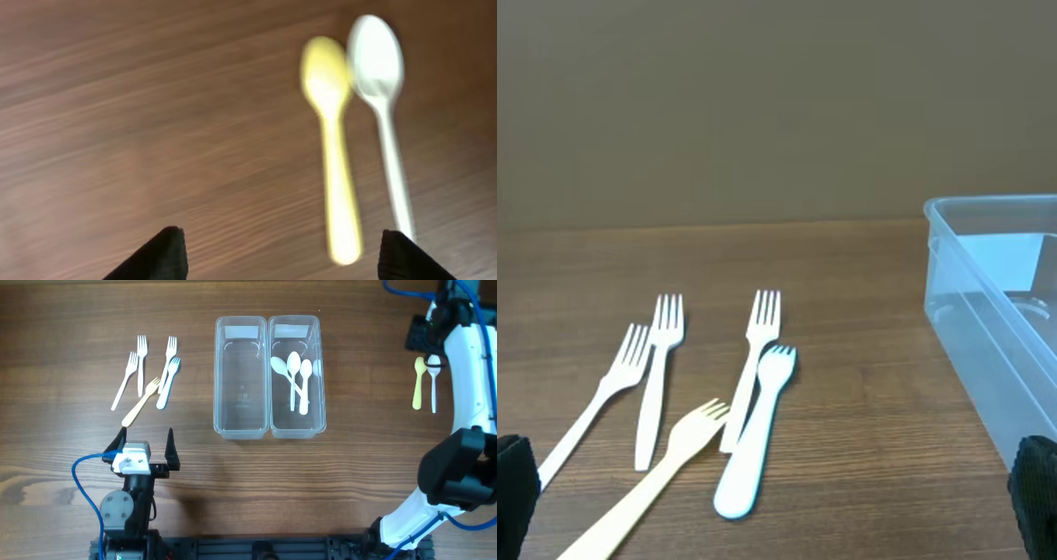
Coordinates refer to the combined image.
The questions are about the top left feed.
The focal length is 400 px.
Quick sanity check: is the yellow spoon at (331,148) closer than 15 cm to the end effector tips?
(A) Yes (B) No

(B)

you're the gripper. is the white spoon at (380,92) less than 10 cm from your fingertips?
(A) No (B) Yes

(A)

